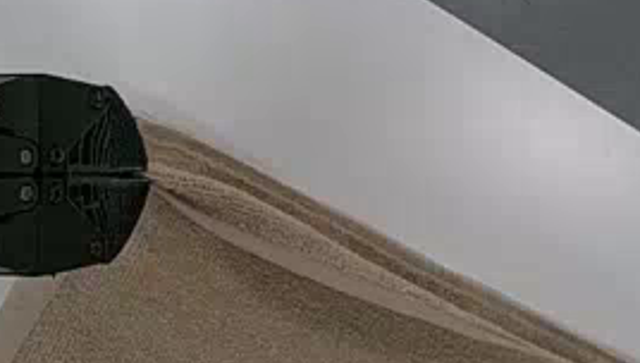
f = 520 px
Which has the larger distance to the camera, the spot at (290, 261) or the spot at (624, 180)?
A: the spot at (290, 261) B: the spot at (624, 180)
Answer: B
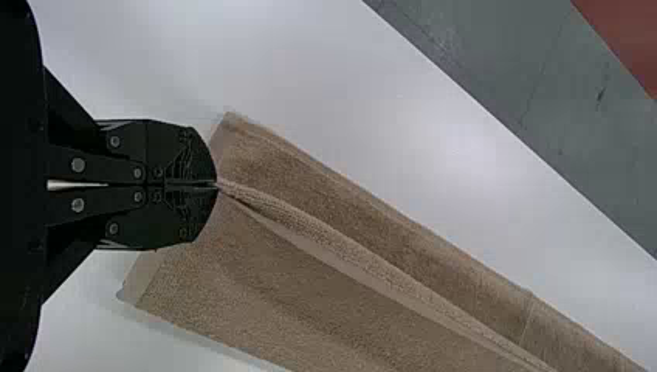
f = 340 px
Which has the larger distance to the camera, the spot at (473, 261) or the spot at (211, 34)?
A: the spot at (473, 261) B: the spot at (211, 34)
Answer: A
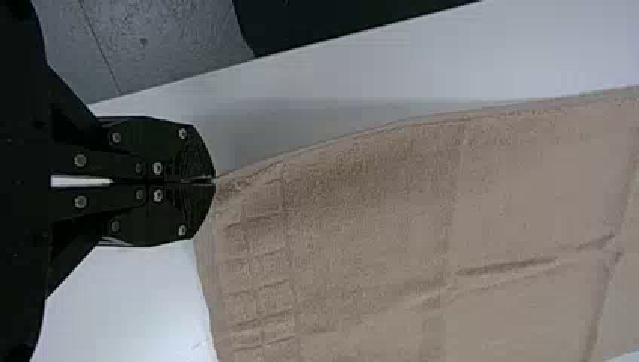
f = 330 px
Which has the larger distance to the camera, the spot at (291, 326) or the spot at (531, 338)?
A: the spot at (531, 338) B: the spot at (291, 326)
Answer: A
